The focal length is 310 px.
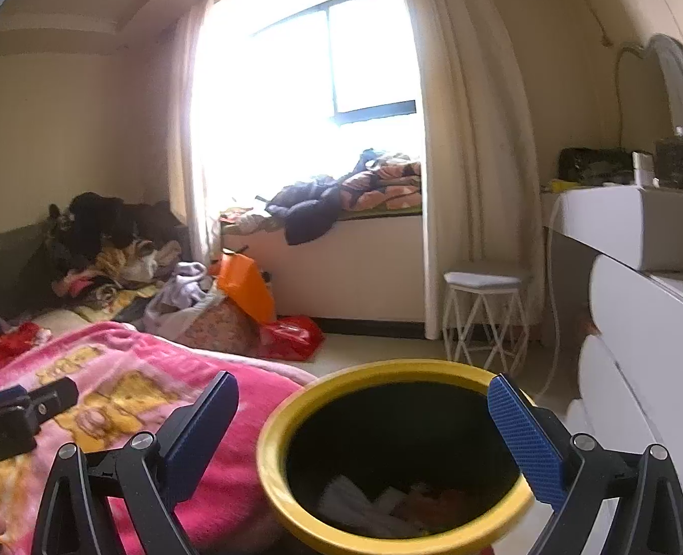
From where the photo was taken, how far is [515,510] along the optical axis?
134 millimetres

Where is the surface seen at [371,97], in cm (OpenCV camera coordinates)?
(20.6, -136.1, 204.2)

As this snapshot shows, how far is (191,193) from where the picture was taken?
1.79 metres

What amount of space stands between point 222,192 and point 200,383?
1.96 m

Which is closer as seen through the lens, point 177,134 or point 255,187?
point 177,134

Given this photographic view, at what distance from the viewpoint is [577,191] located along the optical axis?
627mm

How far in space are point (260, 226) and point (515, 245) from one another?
1412mm

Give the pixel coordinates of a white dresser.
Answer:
[668, 389]

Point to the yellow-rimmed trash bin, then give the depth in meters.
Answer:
(396,464), 0.373 meters

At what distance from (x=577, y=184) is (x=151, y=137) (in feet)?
9.88

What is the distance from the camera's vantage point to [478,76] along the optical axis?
1.04m

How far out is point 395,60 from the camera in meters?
1.89

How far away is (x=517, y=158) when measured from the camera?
3.569 ft

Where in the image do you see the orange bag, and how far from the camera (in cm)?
[245,288], 160.9 cm

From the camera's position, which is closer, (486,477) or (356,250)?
(486,477)

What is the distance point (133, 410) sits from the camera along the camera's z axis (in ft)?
1.12

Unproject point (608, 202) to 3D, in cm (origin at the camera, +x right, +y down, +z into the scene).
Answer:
(52.8, -15.9, 43.1)

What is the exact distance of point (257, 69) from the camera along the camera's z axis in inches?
92.62

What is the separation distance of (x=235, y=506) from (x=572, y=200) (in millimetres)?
982

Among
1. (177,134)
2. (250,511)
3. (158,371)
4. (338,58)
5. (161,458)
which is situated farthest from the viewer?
(338,58)
